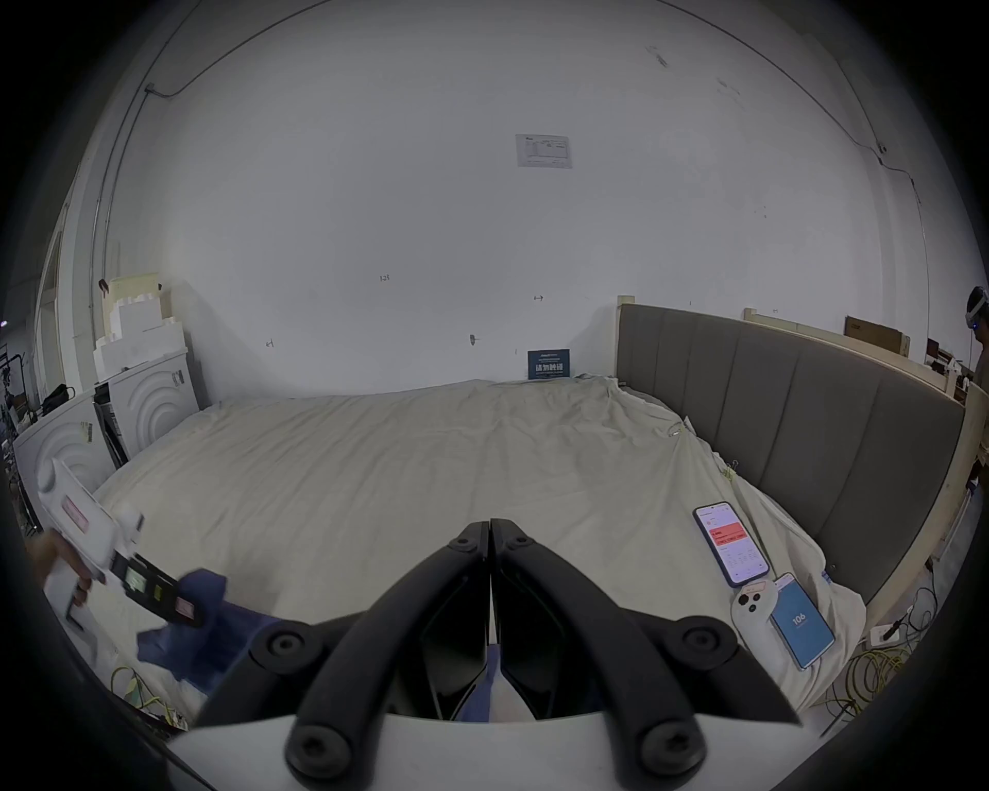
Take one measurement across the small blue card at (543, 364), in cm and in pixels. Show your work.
Physical size ~ 17.7 cm
Opposite edges: (528, 365), (569, 363)
Size in the image = sqrt((569 - 528)**2 + (365 - 363)**2) = 41 px
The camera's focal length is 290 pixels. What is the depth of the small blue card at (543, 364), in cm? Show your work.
Depth = focal length * physical size / size in the image = 290 * 17.7 / 41 = 125.2 cm
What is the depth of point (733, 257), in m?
1.043
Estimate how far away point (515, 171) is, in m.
0.936
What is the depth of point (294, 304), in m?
1.068
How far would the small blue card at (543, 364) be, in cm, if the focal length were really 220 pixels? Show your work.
Depth = focal length * physical size / size in the image = 220 * 17.7 / 41 = 95.0 cm
